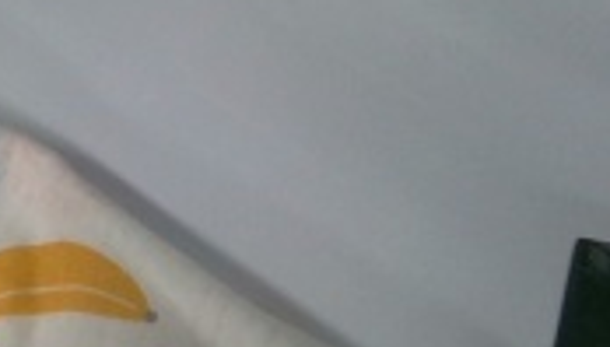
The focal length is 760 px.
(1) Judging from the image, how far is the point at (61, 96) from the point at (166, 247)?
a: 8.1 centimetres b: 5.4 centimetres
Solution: b
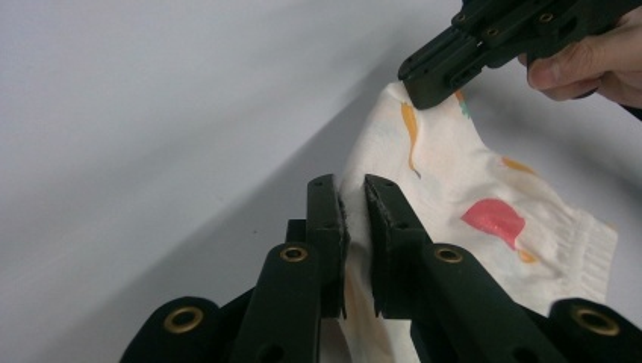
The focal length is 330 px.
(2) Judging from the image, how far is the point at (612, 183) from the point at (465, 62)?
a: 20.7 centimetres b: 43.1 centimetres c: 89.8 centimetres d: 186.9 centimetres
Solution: a
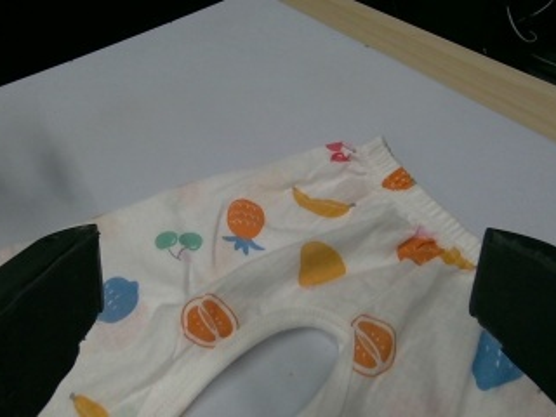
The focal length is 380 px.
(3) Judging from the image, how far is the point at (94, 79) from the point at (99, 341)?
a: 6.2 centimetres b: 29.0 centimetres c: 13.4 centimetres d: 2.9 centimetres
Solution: b
